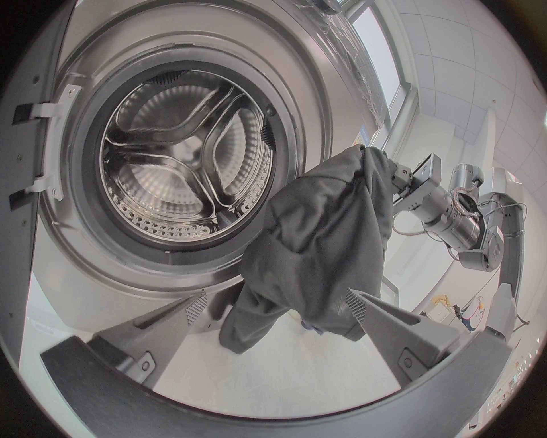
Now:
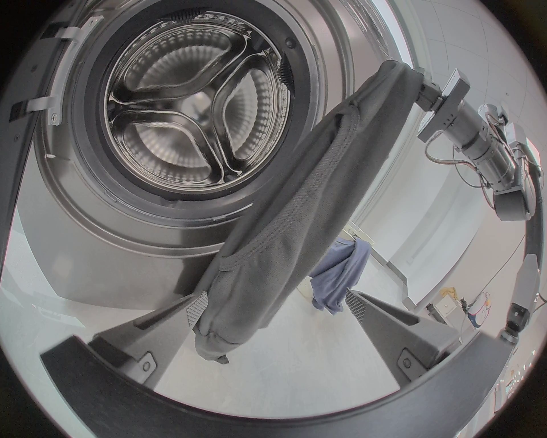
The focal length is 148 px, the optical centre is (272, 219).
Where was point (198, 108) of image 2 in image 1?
[190, 147]
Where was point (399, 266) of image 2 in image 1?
[390, 277]
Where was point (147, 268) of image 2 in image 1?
[151, 307]
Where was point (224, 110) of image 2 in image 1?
[214, 150]
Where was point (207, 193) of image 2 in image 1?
[201, 243]
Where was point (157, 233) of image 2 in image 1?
[160, 282]
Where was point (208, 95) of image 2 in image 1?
[199, 136]
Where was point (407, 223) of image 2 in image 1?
[396, 237]
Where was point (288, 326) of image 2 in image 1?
[278, 347]
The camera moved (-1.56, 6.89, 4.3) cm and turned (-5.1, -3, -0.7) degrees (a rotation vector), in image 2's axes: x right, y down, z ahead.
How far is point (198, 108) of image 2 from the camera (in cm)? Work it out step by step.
Same point in image 1: (190, 147)
Lens distortion: too large to triangulate
Depth by eye ~ 32.0 cm
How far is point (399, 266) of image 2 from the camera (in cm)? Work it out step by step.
Same point in image 1: (390, 277)
Lens distortion: too large to triangulate
Depth by eye ~ 183.2 cm
